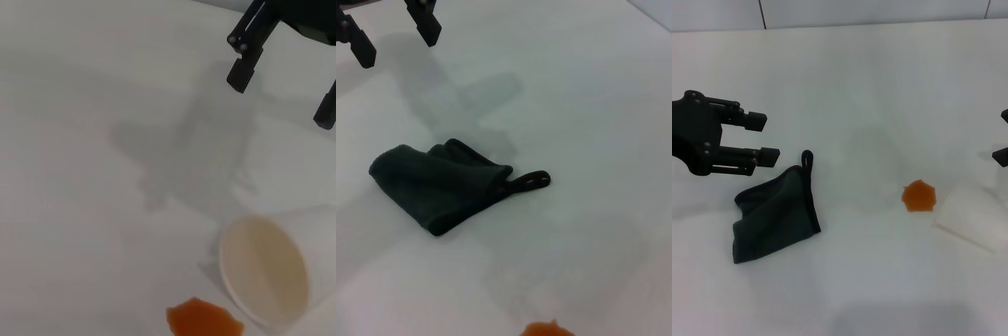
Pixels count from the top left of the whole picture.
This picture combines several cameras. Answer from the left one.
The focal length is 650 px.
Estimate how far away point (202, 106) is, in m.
0.659
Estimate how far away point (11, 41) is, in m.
0.720
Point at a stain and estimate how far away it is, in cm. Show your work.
Position in the image: (203, 324)
Opposite edges: (167, 319), (235, 319)
Size in the image = 235 − 167 = 68 px
Real size ≈ 4.5 cm
Depth = focal length × real size / size in the image = 650 × 4.5 / 68 = 43.0 cm
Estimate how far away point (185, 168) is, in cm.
56.2
